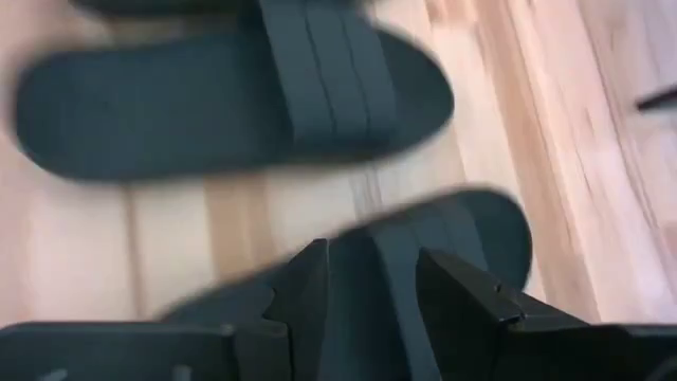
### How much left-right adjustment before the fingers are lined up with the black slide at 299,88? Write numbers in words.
three centimetres left

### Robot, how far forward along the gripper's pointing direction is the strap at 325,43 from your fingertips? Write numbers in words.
nine centimetres

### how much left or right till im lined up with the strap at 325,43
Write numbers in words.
two centimetres left

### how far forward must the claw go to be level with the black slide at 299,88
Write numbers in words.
seven centimetres

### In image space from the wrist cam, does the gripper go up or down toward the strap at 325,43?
up

